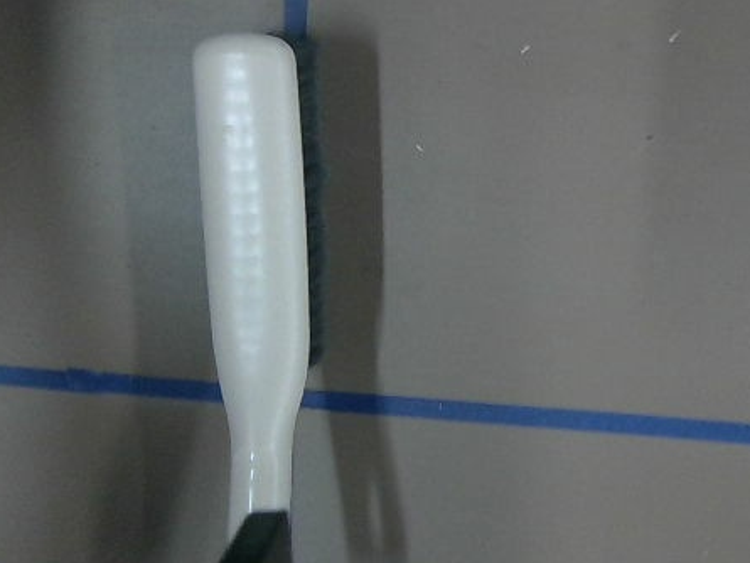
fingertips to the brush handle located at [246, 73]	8 in
